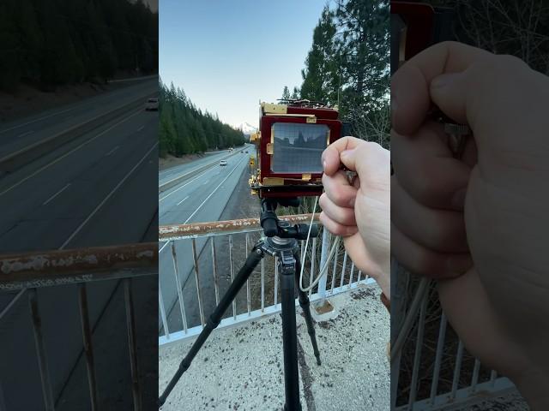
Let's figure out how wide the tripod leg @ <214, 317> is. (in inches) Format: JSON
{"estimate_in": 1.8}

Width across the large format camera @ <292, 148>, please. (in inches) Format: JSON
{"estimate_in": 8.8}

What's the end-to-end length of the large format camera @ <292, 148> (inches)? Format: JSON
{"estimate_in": 12.8}

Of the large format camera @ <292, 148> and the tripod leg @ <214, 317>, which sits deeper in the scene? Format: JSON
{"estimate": "tripod leg"}

